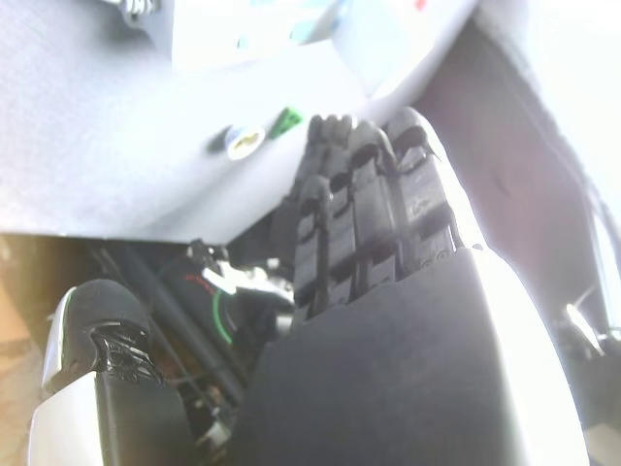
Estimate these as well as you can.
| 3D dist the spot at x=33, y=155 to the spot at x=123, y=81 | 3 inches |
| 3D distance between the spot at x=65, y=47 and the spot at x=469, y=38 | 25 inches |
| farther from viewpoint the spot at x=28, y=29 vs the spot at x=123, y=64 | the spot at x=123, y=64 |
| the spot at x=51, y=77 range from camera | 6 inches |
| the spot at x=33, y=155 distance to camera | 7 inches |
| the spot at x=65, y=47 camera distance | 6 inches |
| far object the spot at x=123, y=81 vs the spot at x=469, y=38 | the spot at x=469, y=38 |
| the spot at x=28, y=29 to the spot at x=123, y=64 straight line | 2 inches |
